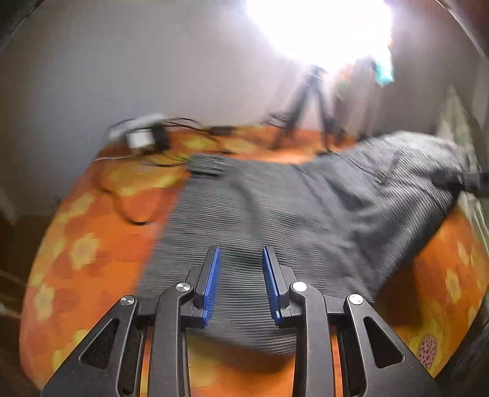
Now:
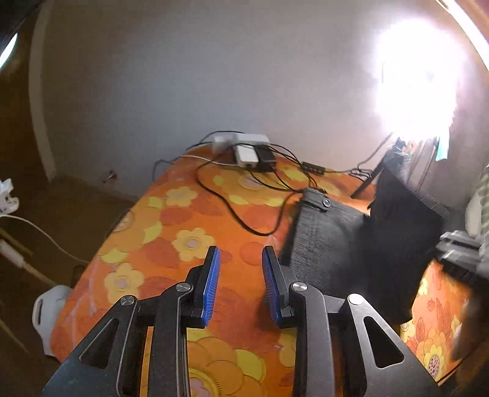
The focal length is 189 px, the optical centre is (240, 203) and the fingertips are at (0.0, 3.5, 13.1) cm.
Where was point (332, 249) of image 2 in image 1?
[225, 224]
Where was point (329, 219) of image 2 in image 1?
[226, 184]
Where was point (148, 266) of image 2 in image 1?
[56, 281]
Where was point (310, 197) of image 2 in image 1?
[194, 164]
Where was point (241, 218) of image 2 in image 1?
[123, 211]
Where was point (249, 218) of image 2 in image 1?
[132, 209]
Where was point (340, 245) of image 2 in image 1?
[238, 216]
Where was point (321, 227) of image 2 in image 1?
[211, 198]
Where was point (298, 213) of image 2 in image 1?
[180, 188]
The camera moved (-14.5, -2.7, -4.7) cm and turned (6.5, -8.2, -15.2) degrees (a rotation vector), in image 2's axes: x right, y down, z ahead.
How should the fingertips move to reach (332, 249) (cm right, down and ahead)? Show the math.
Same point in image 1: (225, 224)
Lens distortion: too large to triangulate
Depth: about 25.6 cm
Right of the camera: about 13.9 cm
Down from the camera: about 7.1 cm
Offset = (right, down, depth) - fingertips = (13.9, 7.1, 25.6) - (0.0, 3.5, 13.1) = (13.9, 3.6, 12.5) cm
Is that point where the fingertips would close? no
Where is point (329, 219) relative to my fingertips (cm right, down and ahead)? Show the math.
Same point in image 1: (226, 184)
Lens distortion: too large to triangulate
Depth: about 31.1 cm
Right of the camera: about 16.0 cm
Down from the camera: about 2.9 cm
Offset = (right, down, depth) - fingertips = (16.0, 2.9, 31.1) - (0.0, 3.5, 13.1) = (16.0, -0.6, 18.0) cm
Is that point where the fingertips would close? no
